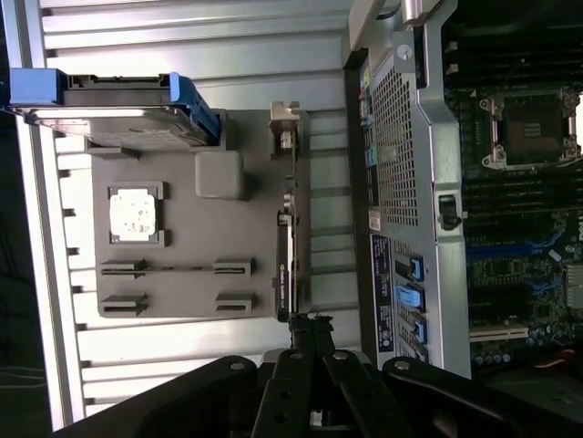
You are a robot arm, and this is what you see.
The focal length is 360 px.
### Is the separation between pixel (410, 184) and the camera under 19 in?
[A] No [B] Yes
B

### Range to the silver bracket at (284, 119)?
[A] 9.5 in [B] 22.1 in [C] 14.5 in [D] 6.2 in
A

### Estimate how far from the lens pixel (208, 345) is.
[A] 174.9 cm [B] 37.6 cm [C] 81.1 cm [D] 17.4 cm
B

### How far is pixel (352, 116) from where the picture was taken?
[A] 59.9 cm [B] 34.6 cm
B

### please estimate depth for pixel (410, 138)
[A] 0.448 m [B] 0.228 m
B

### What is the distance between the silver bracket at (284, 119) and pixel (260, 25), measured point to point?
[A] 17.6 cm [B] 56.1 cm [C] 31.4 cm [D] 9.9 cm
A

